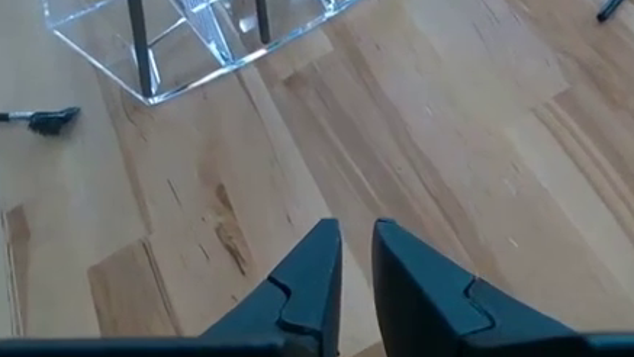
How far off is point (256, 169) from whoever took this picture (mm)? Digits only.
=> 247
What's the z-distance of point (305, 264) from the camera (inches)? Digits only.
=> 3.2
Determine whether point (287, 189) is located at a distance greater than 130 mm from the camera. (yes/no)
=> yes
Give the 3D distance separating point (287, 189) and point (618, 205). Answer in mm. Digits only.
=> 146
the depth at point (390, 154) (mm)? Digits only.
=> 229
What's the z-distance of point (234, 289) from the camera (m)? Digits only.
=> 0.228
